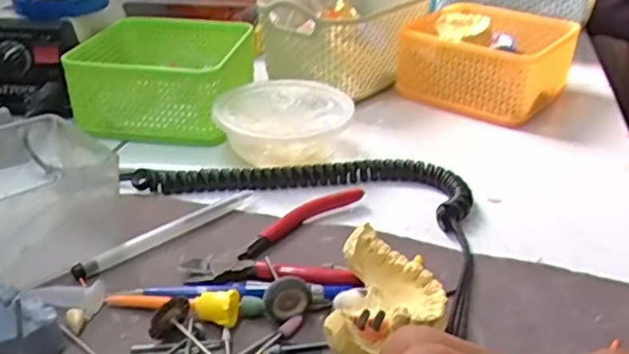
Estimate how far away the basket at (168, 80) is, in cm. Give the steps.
Opposite edges: (61, 64), (253, 74)
Actual size ≈ 16.8 cm
Size in pixels = √((253 − 61)² + (74 − 64)²) = 192 px
Focal length ≈ 630 px
Distance from the camera = focal length × actual size ÷ size in pixels = 630 × 16.8 ÷ 192 = 55.1 cm
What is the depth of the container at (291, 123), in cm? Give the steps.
Opposite edges: (211, 114), (354, 114)
Actual size ≈ 11.0 cm
Size in pixels = 354 − 211 = 143 px
Distance from the camera = focal length × actual size ÷ size in pixels = 630 × 11.0 ÷ 143 = 48.5 cm
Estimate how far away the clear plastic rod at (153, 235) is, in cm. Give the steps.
Opposite edges: (72, 276), (252, 193)
Actual size ≈ 12.2 cm
Size in pixels = √((252 − 72)² + (276 − 193)²) = 198 px
Distance from the camera = focal length × actual size ÷ size in pixels = 630 × 12.2 ÷ 198 = 38.8 cm
